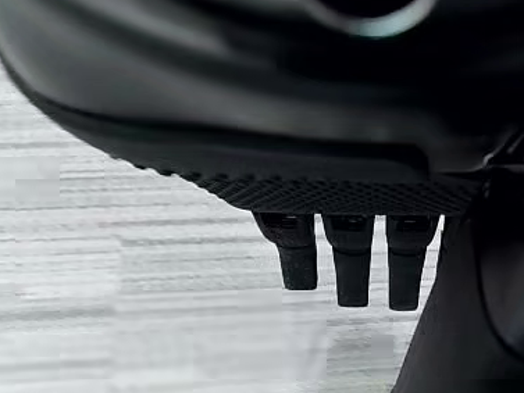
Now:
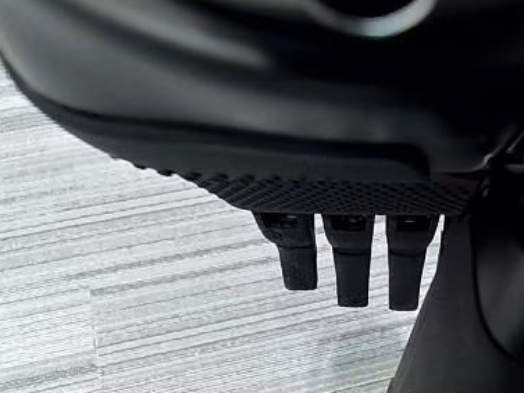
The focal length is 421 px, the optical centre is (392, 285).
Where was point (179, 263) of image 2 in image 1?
[209, 227]
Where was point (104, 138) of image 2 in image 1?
on the gripper
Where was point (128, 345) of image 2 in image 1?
[148, 296]
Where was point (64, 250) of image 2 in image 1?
[104, 199]
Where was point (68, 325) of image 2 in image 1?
[95, 268]
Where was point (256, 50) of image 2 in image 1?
on the gripper
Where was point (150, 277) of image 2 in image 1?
[178, 235]
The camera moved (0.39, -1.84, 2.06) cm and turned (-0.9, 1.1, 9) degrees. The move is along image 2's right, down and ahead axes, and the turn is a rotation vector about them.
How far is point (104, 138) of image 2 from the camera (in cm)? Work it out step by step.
Same point in image 1: it moves with the camera, so can't triangulate
Depth by eye: about 5.9 cm
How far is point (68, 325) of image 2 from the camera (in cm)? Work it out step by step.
Same point in image 1: (95, 268)
Lens distortion: small
With the camera's turn undone = (95, 268) rotated by (0.9, -1.1, -9) degrees = (83, 309)
Shift in y = 309 - 325 = -16 px
Pixels from centre = 309 - 285 = 24 px
Depth = (focal length * move down - pixels from centre * move ahead) / shift = (421 * (-1.84) - 24 * 2.06) / (-16) = (-774.64 - 49.44) / (-16) = -824.08 / (-16) = 51.5 cm
